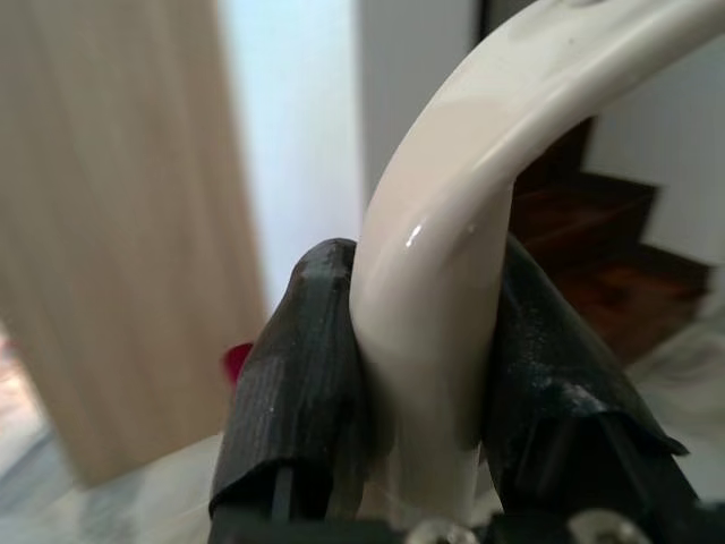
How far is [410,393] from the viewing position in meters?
0.065

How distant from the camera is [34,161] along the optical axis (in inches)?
30.59

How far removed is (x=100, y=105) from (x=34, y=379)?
0.509 metres

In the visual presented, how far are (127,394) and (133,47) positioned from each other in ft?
2.194

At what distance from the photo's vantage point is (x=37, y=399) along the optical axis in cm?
86.0

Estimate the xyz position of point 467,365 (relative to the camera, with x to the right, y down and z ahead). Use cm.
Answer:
(1.5, 1.4, 6.4)

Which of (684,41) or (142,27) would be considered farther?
(142,27)

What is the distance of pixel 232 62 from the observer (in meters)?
0.816

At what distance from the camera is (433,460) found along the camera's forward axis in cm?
7.3

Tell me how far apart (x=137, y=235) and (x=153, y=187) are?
0.308 ft

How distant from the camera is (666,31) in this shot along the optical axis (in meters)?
0.081

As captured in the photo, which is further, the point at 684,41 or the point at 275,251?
the point at 275,251

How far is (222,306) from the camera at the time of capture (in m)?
0.994

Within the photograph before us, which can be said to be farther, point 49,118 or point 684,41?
point 49,118

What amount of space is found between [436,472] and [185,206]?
0.888 m

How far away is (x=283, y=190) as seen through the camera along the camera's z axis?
2.471 feet

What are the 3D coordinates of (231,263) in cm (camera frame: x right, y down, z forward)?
(-27.4, -0.6, 96.7)

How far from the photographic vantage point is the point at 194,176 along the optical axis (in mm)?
867

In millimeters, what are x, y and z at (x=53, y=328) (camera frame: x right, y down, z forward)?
(-561, 113, 835)

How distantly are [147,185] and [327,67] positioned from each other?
493 mm

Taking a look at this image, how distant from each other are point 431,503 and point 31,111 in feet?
3.089
